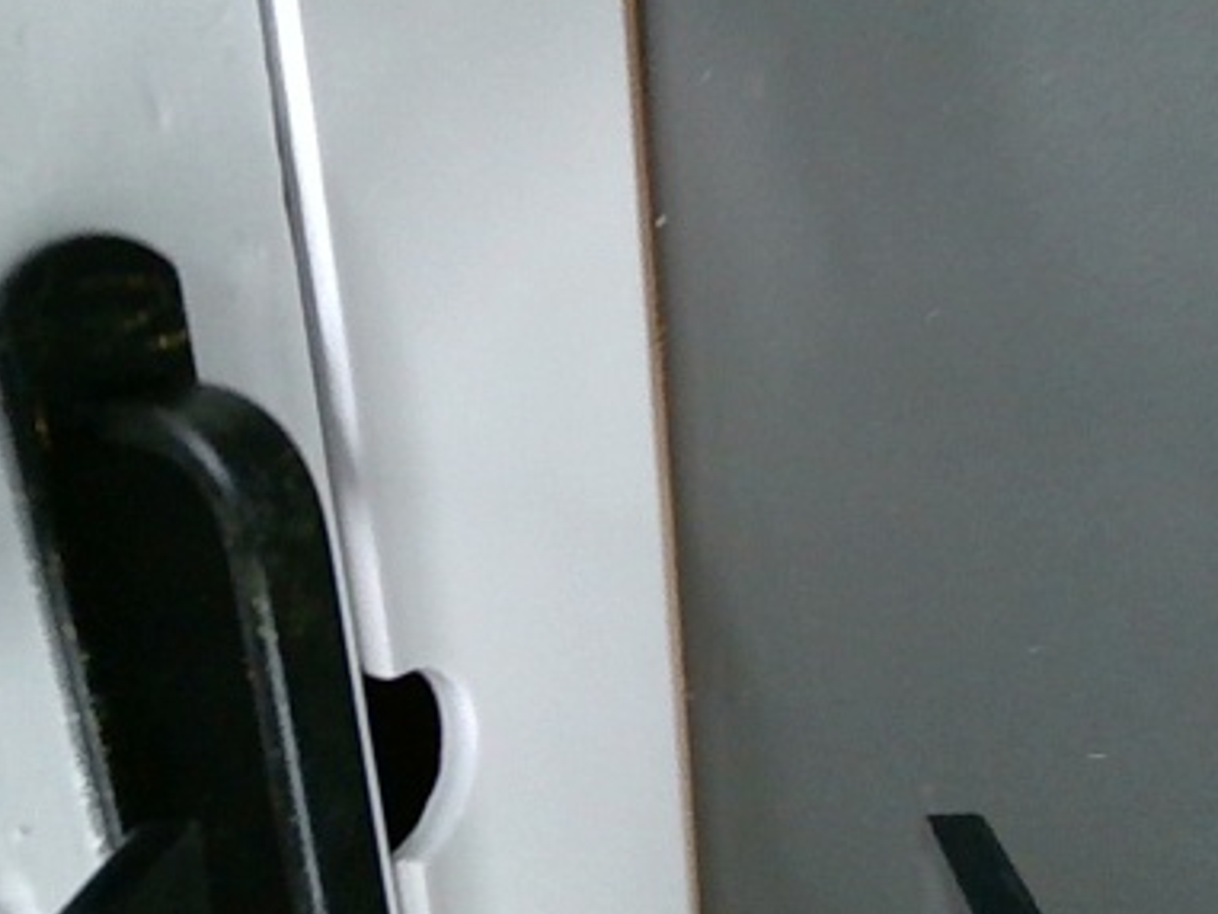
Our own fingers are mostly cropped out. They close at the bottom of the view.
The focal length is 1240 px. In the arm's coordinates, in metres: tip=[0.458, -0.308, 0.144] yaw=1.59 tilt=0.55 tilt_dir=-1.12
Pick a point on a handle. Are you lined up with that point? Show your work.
Handle: pixel (225, 675)
Going straight down, the gripper lands at: (915, 521)
Gap right in the picture ≈ -0.045 m
Gap up in the picture ≈ 0.028 m (measured in the arm's xy plane; from this camera angle, the point appears below the landing spot)
Picture right, in the arm's axes = (cos(yaw), sin(yaw)) = (cos(1.59), sin(1.59)) = (-0.019, 1.000)
Picture up, in the arm's axes = (-sin(yaw), cos(yaw)) = (-1.000, -0.019)
Move = gap right * picture right + gap up * picture up = -0.045 * (-0.019, 1.000) + 0.028 * (-1.000, -0.019) = (-0.027, -0.046) m
Target = tip + move = (0.458, -0.308) + (-0.027, -0.046) = (0.431, -0.354) m
Distance to move = sqrt((-0.027)^2 + (-0.046)^2) = 0.053 m
Lined up (within 0.02 m)? 0.053 >= 0.02, so no
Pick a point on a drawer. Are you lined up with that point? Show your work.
Drawer: pixel (493, 292)
Going straight down, the gripper lands at: (915, 521)
Gap right in the picture ≈ -0.063 m
Gap up in the picture ≈ 0.062 m
Picture right, in the arm's axes = (cos(yaw), sin(yaw)) = (cos(1.59), sin(1.59)) = (-0.019, 1.000)
Picture up, in the arm's axes = (-sin(yaw), cos(yaw)) = (-1.000, -0.019)
Move = gap right * picture right + gap up * picture up = -0.063 * (-0.019, 1.000) + 0.062 * (-1.000, -0.019) = (-0.061, -0.064) m
Target = tip + move = (0.458, -0.308) + (-0.061, -0.064) = (0.397, -0.372) m
Distance to move = sqrt((-0.061)^2 + (-0.064)^2) = 0.088 m
Lined up (within 0.02 m)? 0.088 >= 0.02, so no
